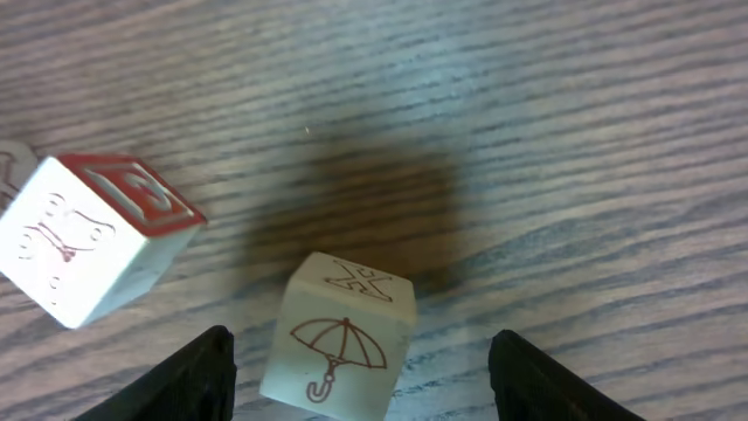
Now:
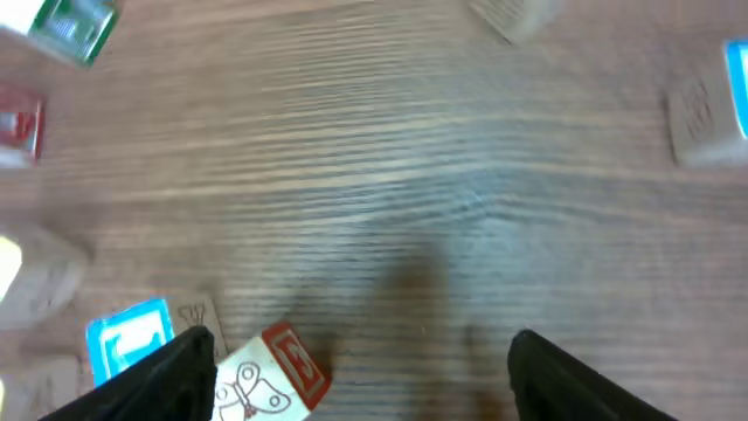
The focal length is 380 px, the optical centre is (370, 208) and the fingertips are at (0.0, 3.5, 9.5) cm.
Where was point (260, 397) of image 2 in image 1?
[77, 233]
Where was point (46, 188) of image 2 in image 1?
out of view
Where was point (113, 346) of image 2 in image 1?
out of view
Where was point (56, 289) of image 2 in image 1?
out of view
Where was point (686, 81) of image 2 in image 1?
out of view
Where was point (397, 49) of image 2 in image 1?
out of view
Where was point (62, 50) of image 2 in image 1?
out of view
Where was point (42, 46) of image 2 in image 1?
out of view
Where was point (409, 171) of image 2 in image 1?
out of view
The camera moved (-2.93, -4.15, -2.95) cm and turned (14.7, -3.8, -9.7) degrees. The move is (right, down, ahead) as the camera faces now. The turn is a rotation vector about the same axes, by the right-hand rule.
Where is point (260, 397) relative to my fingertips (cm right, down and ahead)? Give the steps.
Same point in image 1: (77, 233)
Lens distortion: small
Corrected for the turn = (77, 233) rotated by (-14.7, 3.8, 9.7) degrees = (98, 282)
Shift in x = 98 - 260 = -162 px
Pixels from centre = 98 - 370 = -272 px
Depth = (focal length × move right - pixels from centre × move ahead) / shift = (380 × (-2.93) - (-272) × (-2.95)) / (-162) = (-1113.4 - 802.4) / (-162) = -1915.8 / (-162) = 11.8 cm
Right of the camera = (x - centre x) × depth / focal length = (260 - 370) × 11.8 / 380 = -3.4 cm
Down from the camera = (y - centre y) × depth / focal length = (397 - 208) × 11.8 / 380 = 5.9 cm
From the fingertips = (right, down, depth) - fingertips = (-3.4, 5.9, 11.8) - (0.0, 3.5, 9.5) = (-3.4, 2.4, 2.3) cm
Would the fingertips close on that exact spot? no
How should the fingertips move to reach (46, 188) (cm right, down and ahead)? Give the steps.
Same point in image 1: out of view, so can't triangulate
Depth by eye ≈ 17.3 cm
Right of the camera ≈ -15.0 cm
Down from the camera ≈ -0.9 cm
From the fingertips = (right, down, depth) - fingertips = (-15.0, -0.9, 17.3) - (0.0, 3.5, 9.5) = (-15.0, -4.4, 7.8) cm
Would the fingertips close on that exact spot? no
